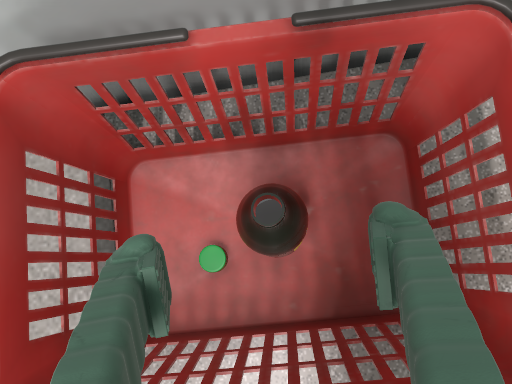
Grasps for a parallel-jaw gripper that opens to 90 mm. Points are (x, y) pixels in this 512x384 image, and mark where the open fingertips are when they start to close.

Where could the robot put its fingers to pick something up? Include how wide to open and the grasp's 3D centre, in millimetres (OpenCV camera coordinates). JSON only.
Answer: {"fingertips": [[198, 241], [228, 278]], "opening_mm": 57, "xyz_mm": [-51, 82, 558]}

